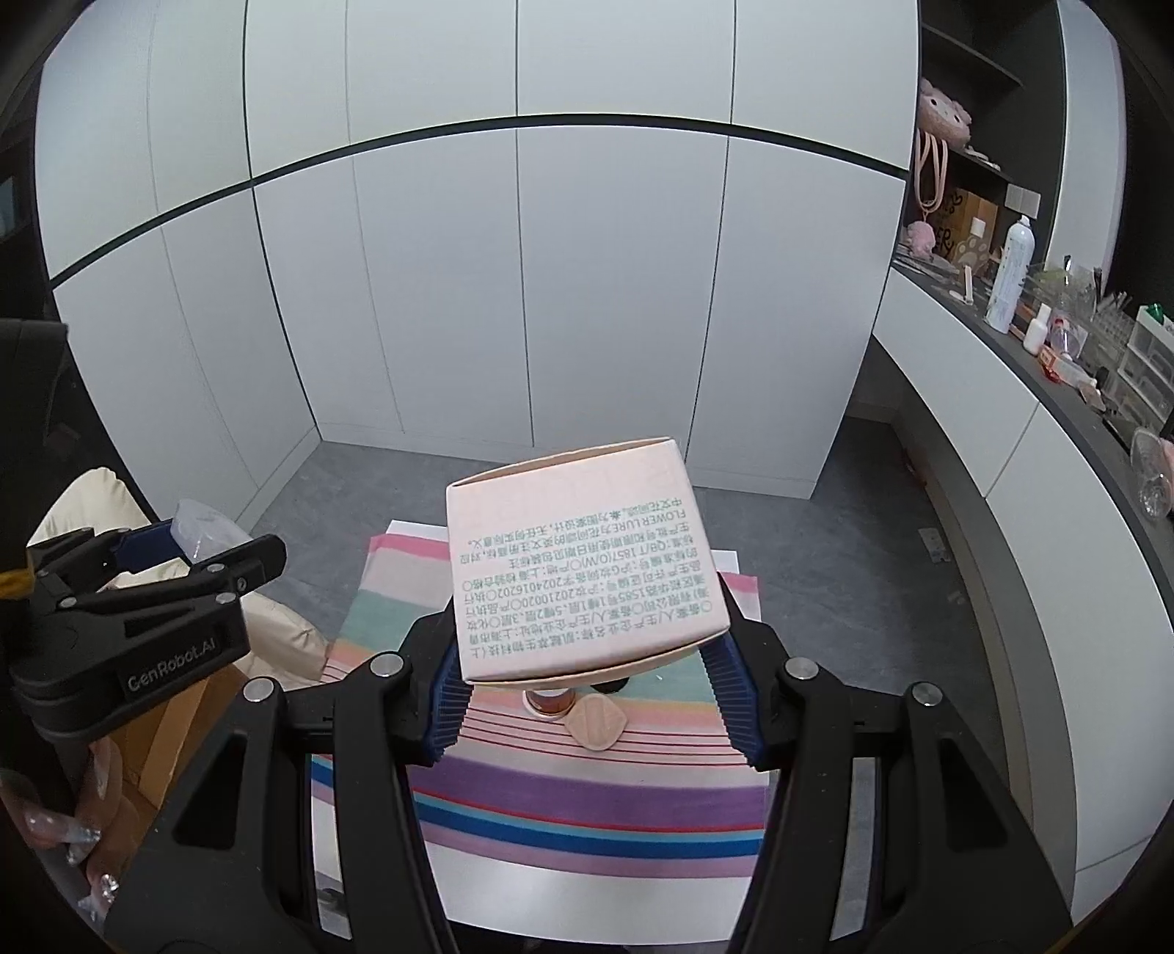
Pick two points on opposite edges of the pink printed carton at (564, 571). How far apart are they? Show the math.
True size ~ 4.9 cm
Endpoints: (453, 597), (706, 538)
Apparent size = sqrt((706 - 453)**2 + (597 - 538)**2) = 260 px
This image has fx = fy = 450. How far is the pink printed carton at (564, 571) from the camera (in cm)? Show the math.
Depth = focal length * true size / apparent size = 450 * 4.9 / 260 = 8.5 cm
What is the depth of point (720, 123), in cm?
74.0
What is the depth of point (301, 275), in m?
1.120
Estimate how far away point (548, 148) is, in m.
0.835
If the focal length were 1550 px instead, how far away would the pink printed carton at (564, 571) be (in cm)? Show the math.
Depth = focal length * true size / apparent size = 1550 * 4.9 / 260 = 29.2 cm
